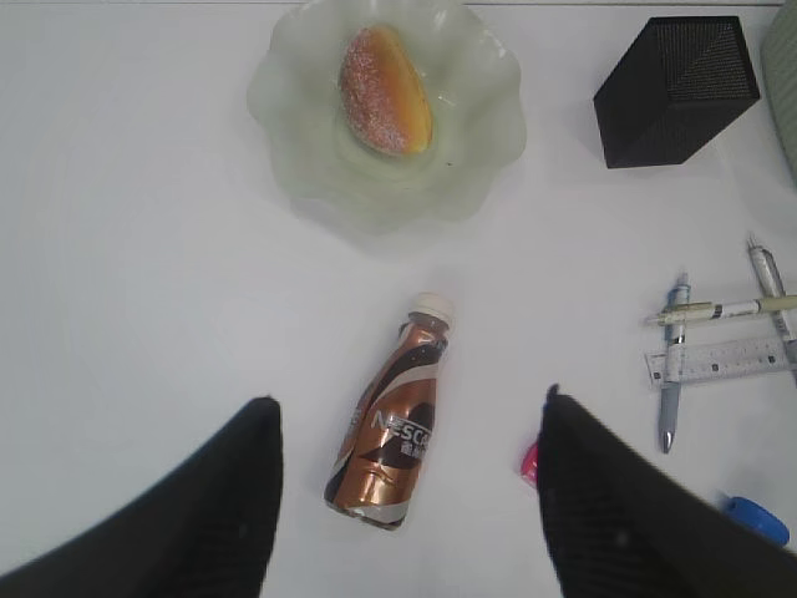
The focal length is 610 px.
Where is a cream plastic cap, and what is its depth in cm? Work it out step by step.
Location: (430, 304)
Endpoints: (415, 299), (454, 316)
Apparent span = sqrt((454 - 415)^2 + (316 - 299)^2) = 43 px
Actual span: about 3.2 cm
Distance from the camera = focal length * actual span / apparent span = 610 * 3.2 / 43 = 45.4 cm
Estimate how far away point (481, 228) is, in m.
0.518
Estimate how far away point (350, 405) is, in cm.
46.9
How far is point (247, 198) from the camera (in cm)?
50.5
